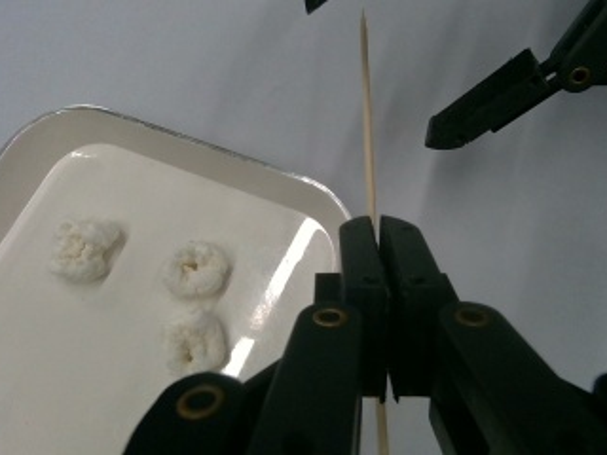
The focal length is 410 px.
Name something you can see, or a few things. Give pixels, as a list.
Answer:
- thin wooden skewer (367, 122)

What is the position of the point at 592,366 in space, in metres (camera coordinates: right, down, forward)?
(0.105, 0.051, 0.141)

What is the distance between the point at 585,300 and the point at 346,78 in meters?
0.138

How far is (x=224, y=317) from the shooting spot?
159 millimetres

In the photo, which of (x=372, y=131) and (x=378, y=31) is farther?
(x=378, y=31)

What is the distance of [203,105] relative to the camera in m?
0.195

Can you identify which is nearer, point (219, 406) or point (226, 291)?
point (219, 406)

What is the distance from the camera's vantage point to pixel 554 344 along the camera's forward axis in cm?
14.5

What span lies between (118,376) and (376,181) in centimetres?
12.5

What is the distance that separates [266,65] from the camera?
0.654 feet

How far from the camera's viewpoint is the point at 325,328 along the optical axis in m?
0.068

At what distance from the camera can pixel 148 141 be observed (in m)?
0.177

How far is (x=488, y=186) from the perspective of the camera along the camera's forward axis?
0.549 feet

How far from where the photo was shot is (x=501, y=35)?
19.1 cm

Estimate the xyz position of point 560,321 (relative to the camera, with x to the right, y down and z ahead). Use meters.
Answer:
(0.096, 0.035, 0.147)

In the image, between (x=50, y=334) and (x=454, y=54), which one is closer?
(x=50, y=334)

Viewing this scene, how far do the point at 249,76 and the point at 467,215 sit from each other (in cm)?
11.9

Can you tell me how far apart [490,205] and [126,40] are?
19.3cm
